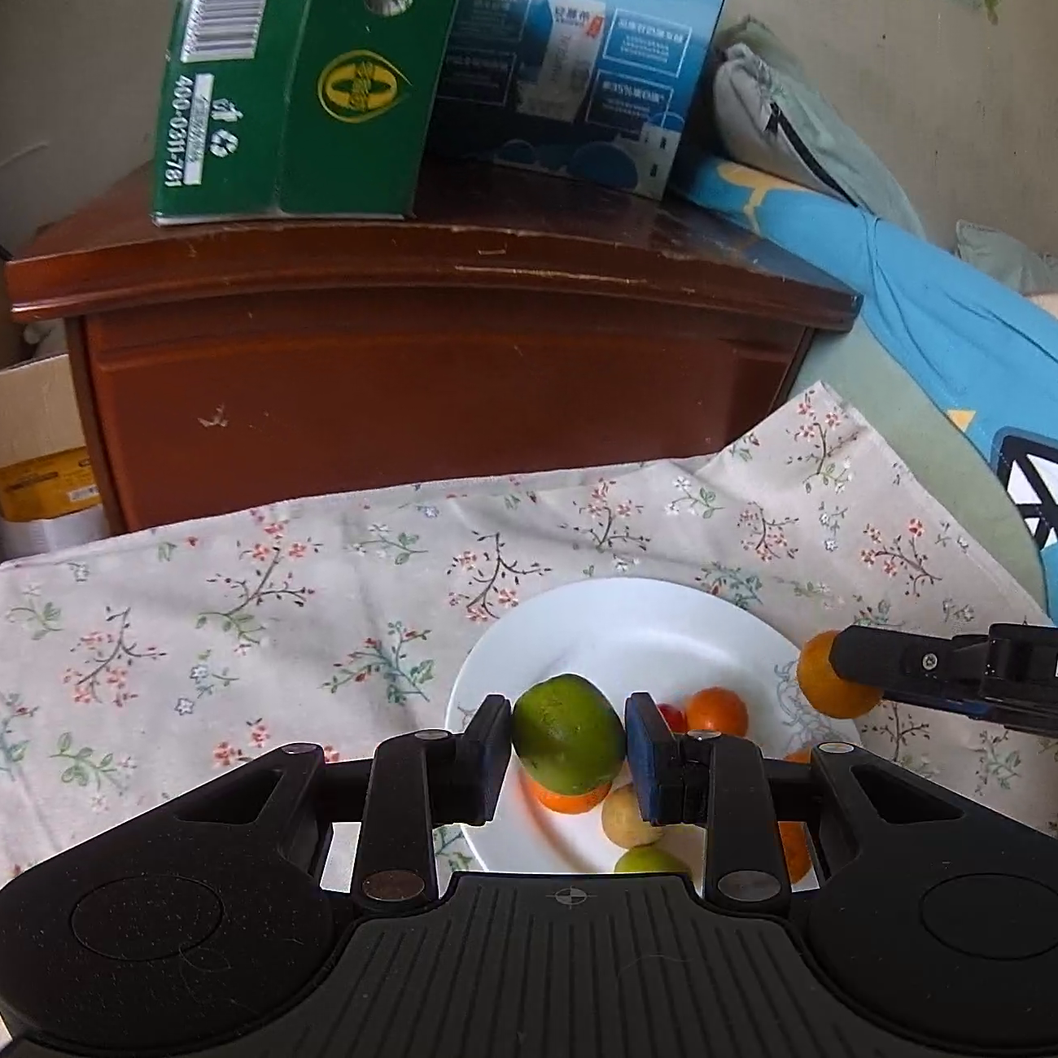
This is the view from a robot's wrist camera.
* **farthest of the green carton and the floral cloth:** The floral cloth
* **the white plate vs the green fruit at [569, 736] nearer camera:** The green fruit
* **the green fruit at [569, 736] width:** 26 mm
